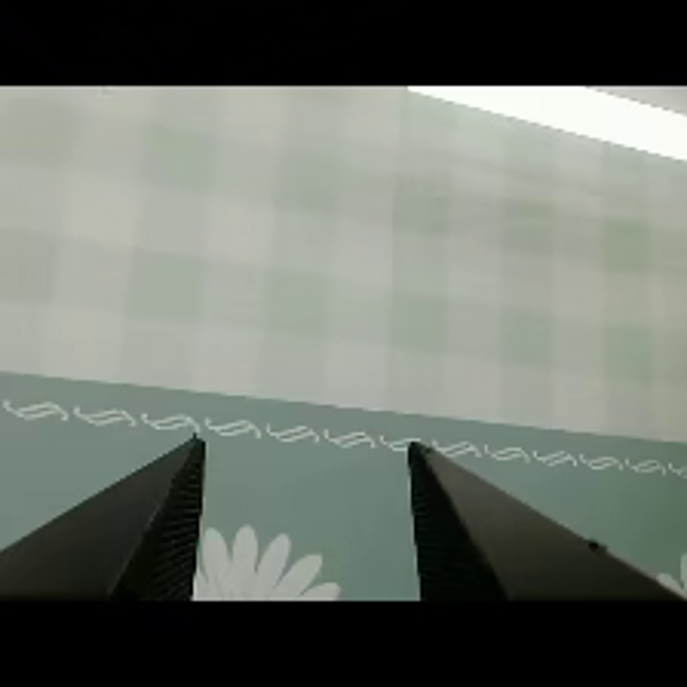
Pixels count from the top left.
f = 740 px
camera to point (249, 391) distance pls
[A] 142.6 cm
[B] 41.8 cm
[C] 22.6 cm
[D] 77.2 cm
B
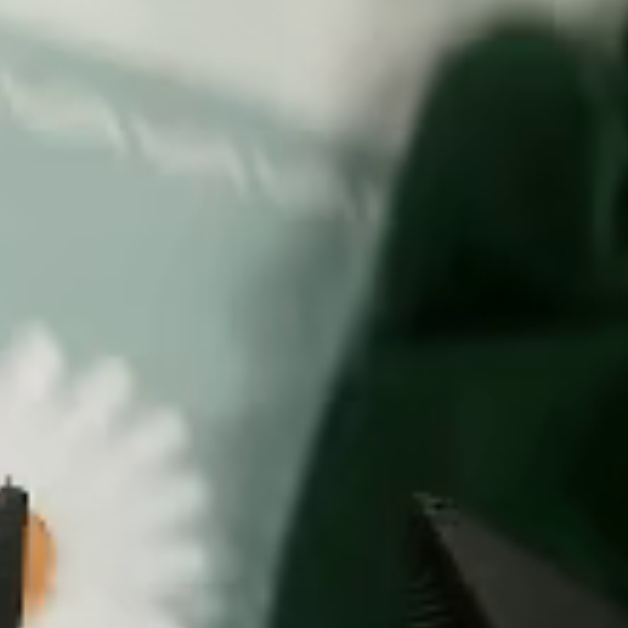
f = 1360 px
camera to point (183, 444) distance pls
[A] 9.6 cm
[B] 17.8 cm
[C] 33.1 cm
C
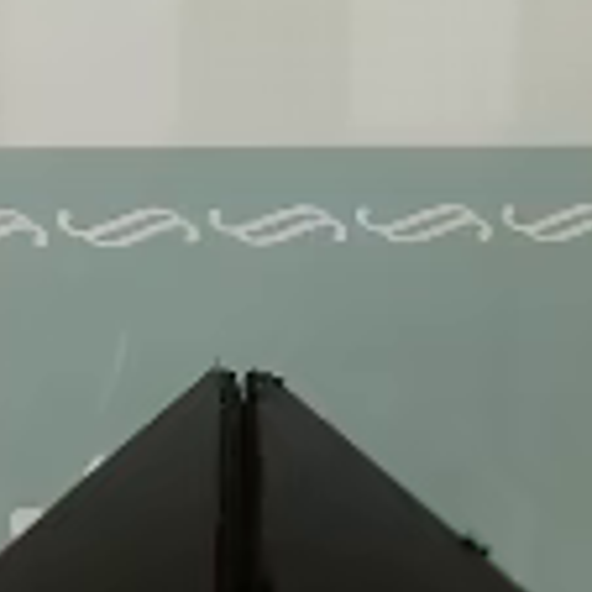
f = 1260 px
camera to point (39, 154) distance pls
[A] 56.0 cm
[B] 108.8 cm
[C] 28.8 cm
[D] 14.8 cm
C
